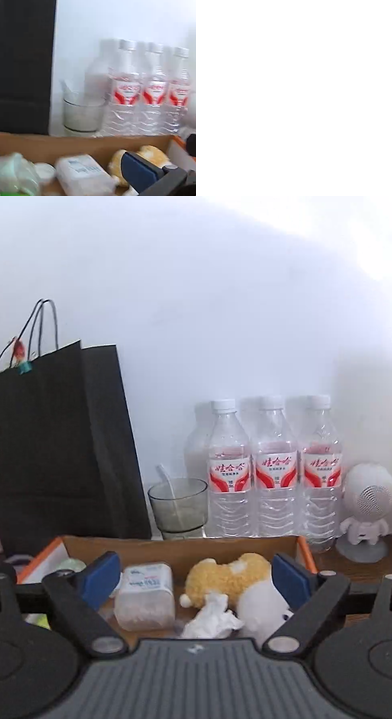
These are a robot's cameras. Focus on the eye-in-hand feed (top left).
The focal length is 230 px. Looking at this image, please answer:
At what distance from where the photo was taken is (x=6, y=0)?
296mm

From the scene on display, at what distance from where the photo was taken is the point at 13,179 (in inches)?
11.12

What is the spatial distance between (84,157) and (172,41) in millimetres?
316

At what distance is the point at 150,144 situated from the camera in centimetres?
41.1

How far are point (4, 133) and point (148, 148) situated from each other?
0.239 meters

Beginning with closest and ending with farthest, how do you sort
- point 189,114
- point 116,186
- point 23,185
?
point 23,185 → point 116,186 → point 189,114

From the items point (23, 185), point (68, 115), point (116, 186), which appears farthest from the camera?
point (68, 115)

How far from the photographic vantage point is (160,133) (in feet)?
1.656

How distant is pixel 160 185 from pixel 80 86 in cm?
40.3

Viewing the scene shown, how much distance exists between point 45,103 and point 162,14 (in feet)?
1.028

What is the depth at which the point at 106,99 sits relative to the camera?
0.460 m

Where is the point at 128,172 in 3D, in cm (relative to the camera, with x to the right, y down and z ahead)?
(1.9, 4.3, 13.0)

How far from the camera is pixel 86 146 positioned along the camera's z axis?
1.245 ft

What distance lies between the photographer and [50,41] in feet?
1.050

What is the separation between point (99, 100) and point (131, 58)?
0.104m

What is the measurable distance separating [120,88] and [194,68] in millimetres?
221

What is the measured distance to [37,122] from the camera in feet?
1.175

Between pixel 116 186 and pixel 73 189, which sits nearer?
pixel 73 189

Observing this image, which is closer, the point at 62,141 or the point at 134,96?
the point at 62,141

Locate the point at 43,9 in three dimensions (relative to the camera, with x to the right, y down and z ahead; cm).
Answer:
(-7.3, -12.5, 30.6)

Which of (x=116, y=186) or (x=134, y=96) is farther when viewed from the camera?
(x=134, y=96)

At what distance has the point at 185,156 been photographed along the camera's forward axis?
38.3cm

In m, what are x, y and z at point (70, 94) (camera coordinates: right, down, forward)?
(-0.056, -0.007, 0.467)
